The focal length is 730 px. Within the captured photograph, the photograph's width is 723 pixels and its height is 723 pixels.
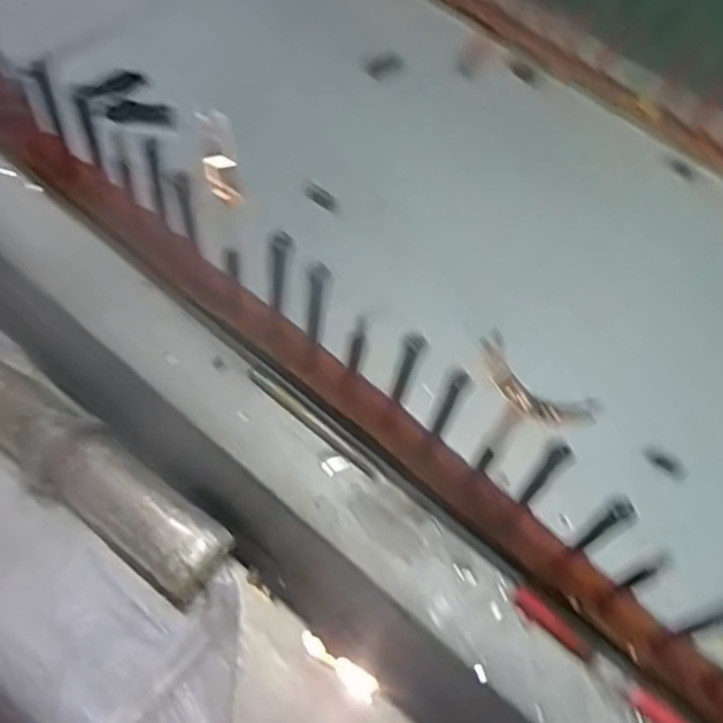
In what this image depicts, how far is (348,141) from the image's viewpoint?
1.087m

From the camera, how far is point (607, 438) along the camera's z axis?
1188 mm

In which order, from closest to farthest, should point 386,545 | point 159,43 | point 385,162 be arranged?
point 386,545
point 159,43
point 385,162

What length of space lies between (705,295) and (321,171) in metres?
0.605

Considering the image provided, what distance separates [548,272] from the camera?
1173 millimetres

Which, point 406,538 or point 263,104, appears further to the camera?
point 263,104

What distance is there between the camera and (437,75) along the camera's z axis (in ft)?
3.490

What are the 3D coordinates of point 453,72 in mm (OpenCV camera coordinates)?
(131, -412, 1065)

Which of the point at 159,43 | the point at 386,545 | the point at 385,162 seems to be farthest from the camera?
the point at 385,162

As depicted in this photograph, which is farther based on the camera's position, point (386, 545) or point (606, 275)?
point (606, 275)

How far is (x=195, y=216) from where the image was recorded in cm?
70.4

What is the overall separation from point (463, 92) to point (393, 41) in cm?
12.5

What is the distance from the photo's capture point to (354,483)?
2.309ft

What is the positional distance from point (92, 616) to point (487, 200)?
2.671ft

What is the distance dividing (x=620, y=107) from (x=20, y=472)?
94.4cm

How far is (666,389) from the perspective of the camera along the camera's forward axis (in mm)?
1145

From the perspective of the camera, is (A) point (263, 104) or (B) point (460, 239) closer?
(A) point (263, 104)

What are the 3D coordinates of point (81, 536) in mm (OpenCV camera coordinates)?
(-322, 200, 817)

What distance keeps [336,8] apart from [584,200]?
453 millimetres

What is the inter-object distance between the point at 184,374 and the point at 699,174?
775mm

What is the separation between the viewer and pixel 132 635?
76.3 cm

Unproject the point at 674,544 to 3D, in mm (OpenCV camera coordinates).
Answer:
(476, 279, 1099)

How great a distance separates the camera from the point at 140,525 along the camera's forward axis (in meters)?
0.785
